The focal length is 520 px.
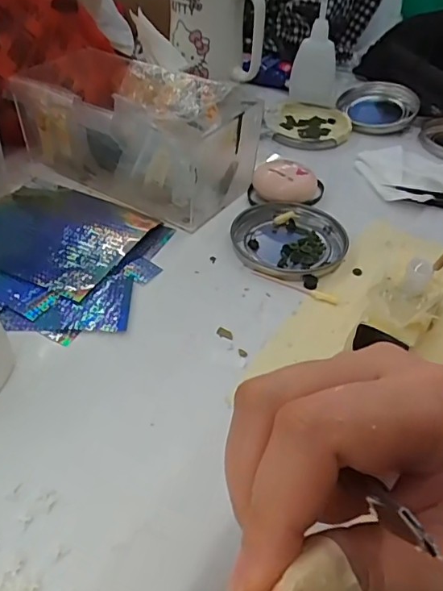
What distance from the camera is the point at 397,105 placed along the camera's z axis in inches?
21.23

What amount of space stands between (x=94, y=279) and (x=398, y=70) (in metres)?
0.396

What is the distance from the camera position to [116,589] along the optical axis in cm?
20.3

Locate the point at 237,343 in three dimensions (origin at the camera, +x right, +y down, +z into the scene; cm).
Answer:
(0.9, 2.7, 29.8)

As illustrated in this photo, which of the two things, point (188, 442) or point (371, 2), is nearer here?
point (188, 442)

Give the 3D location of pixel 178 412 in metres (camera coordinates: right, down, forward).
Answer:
(-0.022, 0.059, 0.264)

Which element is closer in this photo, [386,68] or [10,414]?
[10,414]

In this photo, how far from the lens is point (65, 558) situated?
210 mm

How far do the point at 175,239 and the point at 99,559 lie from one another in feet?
0.712

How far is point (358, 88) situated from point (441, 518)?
1.613 feet

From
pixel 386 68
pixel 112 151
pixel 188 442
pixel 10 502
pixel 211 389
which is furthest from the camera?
pixel 386 68

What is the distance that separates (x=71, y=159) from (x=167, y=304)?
16.5cm

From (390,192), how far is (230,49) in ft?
0.746

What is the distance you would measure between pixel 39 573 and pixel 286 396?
13.9 cm

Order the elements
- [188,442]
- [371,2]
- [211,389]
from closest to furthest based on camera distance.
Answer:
1. [188,442]
2. [211,389]
3. [371,2]

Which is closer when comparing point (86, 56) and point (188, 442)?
point (188, 442)

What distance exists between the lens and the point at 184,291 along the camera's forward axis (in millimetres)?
332

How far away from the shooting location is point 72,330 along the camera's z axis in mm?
298

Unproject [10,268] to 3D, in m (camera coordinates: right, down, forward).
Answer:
(-0.134, -0.017, 0.328)

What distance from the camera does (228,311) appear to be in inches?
12.50

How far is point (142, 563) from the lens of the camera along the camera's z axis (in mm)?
210

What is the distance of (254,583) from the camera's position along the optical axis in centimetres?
12.0

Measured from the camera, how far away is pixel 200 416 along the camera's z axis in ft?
0.861
